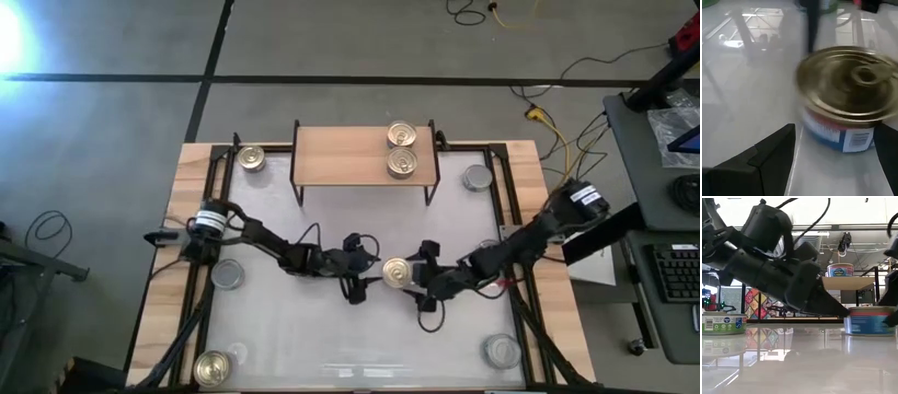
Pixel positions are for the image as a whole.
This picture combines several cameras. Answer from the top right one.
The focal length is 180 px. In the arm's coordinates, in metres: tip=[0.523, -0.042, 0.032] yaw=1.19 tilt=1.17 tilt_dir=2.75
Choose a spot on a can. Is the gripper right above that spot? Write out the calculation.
Can: at (853, 93)
Where the gripper would land: (835, 131)
Offset right in the picture ≈ 0.012 m
Offset up in the picture ≈ 0.022 m
Picture right, in the arm's axes = (cos(yaw), sin(yaw)) = (cos(1.19), sin(1.19)) = (0.372, 0.928)
Picture up, in the arm's axes = (-sin(yaw), cos(yaw)) = (-0.928, 0.372)
Move = offset right × picture right + offset up × picture up = 0.012 × (0.372, 0.928) + 0.022 × (-0.928, 0.372) = (-0.016, 0.019) m
Target = tip + move = (0.523, -0.042) + (-0.016, 0.019) = (0.507, -0.023) m
Length of the move = √((-0.016)² + 0.019²) = 0.025 m
Lined up (within 0.02 m)? 0.025 ≥ 0.02, so no
